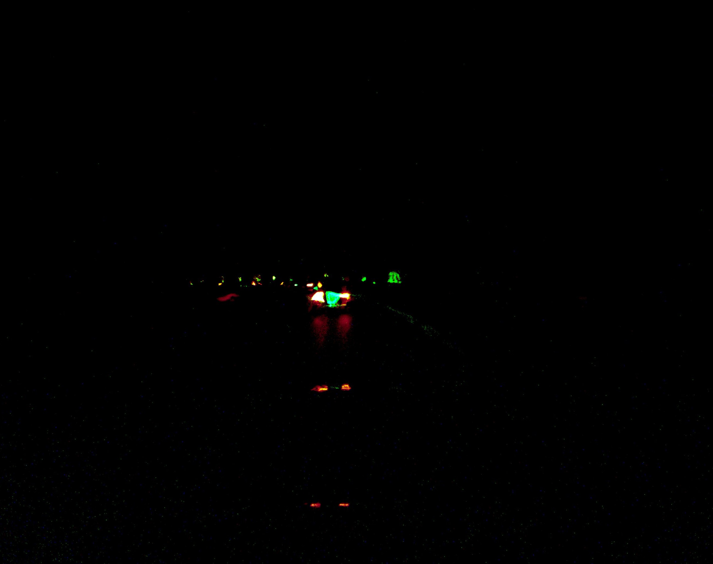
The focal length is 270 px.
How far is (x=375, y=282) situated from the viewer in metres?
31.1

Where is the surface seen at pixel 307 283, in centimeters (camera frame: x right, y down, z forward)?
(-1139, 62, 5594)

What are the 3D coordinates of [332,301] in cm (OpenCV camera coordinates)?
(-132, 95, 1233)

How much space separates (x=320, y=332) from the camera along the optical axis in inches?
316

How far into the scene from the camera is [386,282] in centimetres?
2810

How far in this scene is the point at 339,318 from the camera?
11.2 metres

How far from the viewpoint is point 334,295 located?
12410 millimetres

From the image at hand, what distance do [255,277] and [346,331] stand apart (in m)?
70.4

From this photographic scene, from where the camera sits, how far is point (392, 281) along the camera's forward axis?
2815 cm

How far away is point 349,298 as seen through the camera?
12.4 metres

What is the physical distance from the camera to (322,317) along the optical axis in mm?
11696

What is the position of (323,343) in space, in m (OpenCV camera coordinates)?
(-0.97, 1.61, 6.88)

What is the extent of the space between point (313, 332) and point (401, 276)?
68.7ft

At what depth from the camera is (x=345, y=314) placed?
12.2 metres
